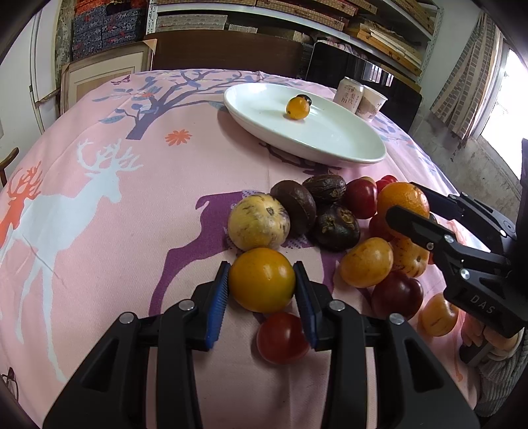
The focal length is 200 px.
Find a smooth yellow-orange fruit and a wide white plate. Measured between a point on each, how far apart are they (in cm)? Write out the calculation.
Smooth yellow-orange fruit: at (261, 280), depth ≈ 9.8 cm
Wide white plate: at (330, 136), depth ≈ 28.7 cm
Offset across the image ≈ 19.3 cm
Depth offset = 28.7 - 9.8 = 18.9 cm
Distance = √(offset across the image² + depth offset²) = √(19.3² + 18.9²) = 27.0 cm
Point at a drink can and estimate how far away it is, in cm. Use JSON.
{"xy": [349, 94], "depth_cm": 38.3}
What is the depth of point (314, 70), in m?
2.392
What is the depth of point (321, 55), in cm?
220.2
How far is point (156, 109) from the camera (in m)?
0.257
